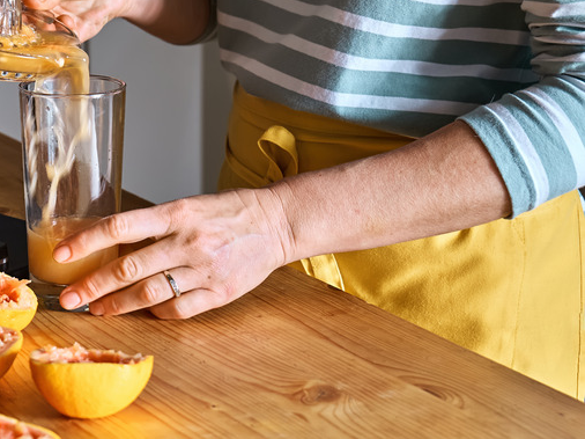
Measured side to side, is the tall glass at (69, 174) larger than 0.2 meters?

no

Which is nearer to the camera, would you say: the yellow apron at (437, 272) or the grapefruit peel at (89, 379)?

grapefruit peel

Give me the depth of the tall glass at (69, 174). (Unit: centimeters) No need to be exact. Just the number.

121

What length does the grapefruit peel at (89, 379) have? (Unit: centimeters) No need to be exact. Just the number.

8

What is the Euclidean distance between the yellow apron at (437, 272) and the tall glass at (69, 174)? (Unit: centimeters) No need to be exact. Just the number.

37

